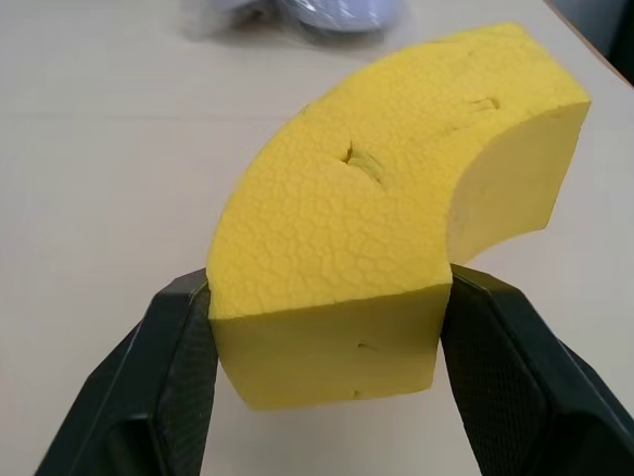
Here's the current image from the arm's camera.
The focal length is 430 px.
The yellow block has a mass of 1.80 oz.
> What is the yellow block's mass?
1.80 oz
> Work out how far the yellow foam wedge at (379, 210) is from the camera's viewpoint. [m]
0.085m
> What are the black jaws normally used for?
Gripping and holding objects
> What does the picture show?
A black two-fingered gripper holds a curved yellow foam-like block above a pale surface, with something in clear plastic in the background.
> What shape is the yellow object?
A thick curved arc
